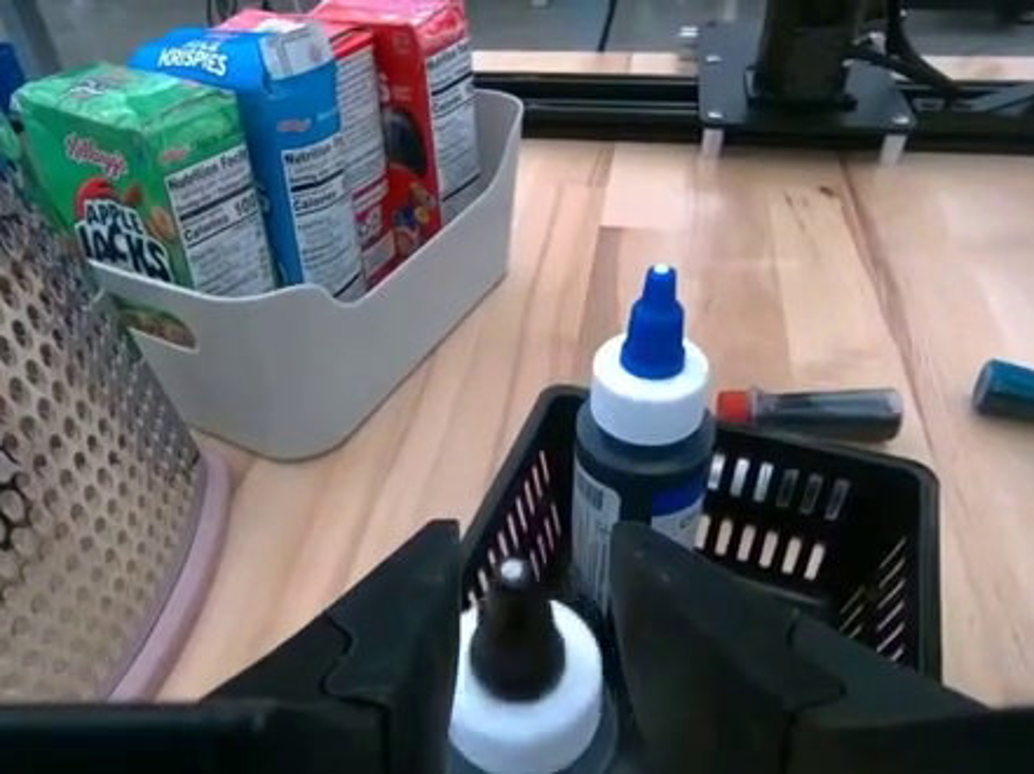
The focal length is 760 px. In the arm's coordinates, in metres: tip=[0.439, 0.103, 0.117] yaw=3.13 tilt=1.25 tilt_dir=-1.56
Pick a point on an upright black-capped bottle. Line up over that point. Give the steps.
Upright black-capped bottle: at (519, 690)
Spot straight below the gripper: (541, 616)
Error right in the image ≈ -0.004 m
Error up in the image ≈ -0.004 m
Image right, in the arm's axes = (cos(yaw), sin(yaw)) = (cos(3.13), sin(3.13)) = (-1.000, 0.012)
Image up, in the arm's axes = (-sin(yaw), cos(yaw)) = (-0.012, -1.000)
Move = error right × image right + error up × image up = -0.004 × (-1.000, 0.012) + (-0.004) × (-0.012, -1.000) = (0.004, 0.004) m
New position = tip + move = (0.439, 0.103) + (0.004, 0.004) = (0.443, 0.107) m
Distance to move = √(0.004² + 0.004²) = 0.006 m
Lined up before moving (within 0.02 m)? 0.006 < 0.02, so yes
